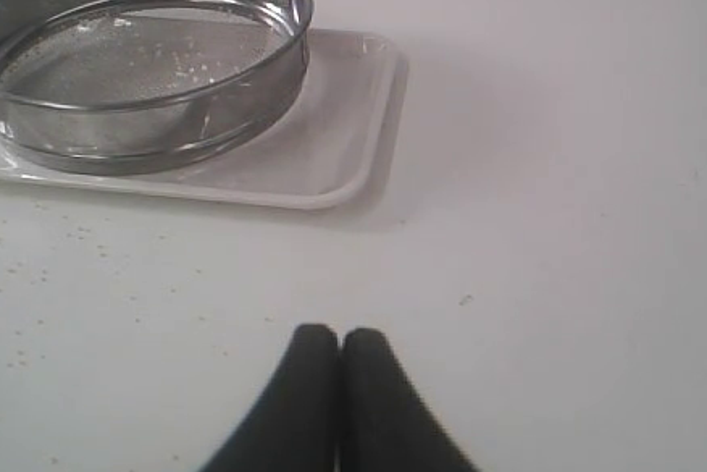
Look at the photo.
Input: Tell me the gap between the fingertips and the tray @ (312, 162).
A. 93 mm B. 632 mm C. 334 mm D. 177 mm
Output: C.
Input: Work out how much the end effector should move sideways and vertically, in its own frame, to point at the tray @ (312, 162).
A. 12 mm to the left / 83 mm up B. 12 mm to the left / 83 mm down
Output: B.
